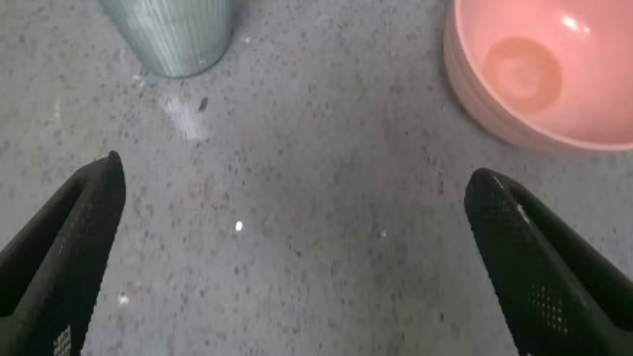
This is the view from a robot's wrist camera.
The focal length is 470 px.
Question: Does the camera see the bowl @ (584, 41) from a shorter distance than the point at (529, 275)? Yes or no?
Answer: No

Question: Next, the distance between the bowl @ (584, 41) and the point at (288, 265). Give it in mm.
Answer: approx 245 mm

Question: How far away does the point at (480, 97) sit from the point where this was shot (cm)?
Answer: The point at (480, 97) sits about 27.4 cm away.

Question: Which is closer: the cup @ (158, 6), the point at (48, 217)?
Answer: The point at (48, 217) is nearer.

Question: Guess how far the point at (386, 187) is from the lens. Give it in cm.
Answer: I'd estimate 31.2 cm.

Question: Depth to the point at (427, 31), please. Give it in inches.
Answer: Maybe 13.6 in.

